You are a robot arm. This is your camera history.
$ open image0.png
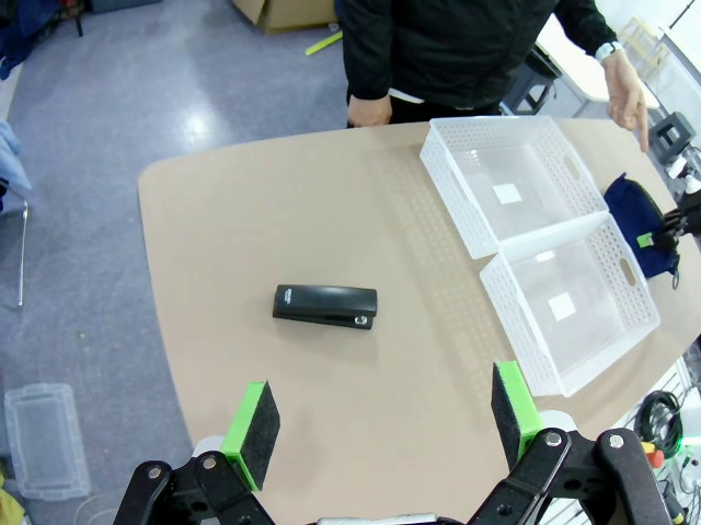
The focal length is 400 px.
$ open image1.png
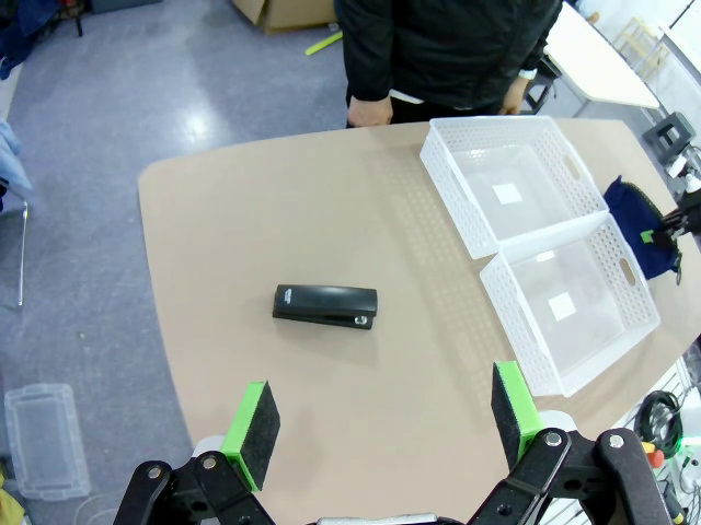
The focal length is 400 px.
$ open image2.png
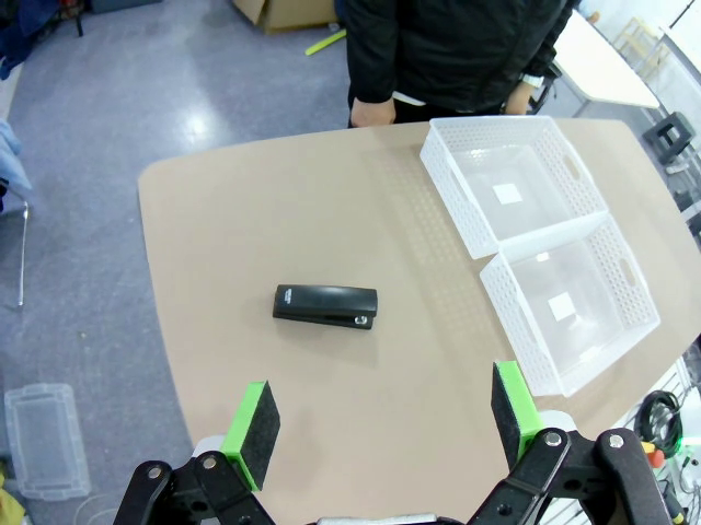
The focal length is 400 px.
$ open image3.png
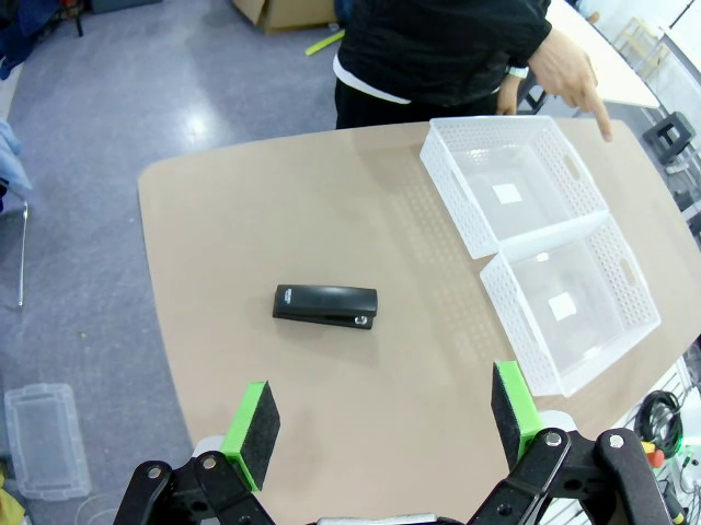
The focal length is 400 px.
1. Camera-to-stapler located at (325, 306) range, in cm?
About 42.7 cm
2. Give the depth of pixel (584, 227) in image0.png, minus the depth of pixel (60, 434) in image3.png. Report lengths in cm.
-41.5 cm
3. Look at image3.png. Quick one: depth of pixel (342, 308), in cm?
About 42.8 cm
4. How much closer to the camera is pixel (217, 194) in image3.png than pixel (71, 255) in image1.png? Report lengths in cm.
75.9 cm
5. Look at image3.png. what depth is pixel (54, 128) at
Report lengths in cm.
About 145.2 cm
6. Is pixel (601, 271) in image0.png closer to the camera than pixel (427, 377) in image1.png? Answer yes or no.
No
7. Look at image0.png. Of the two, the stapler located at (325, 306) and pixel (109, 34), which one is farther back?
Pixel (109, 34)
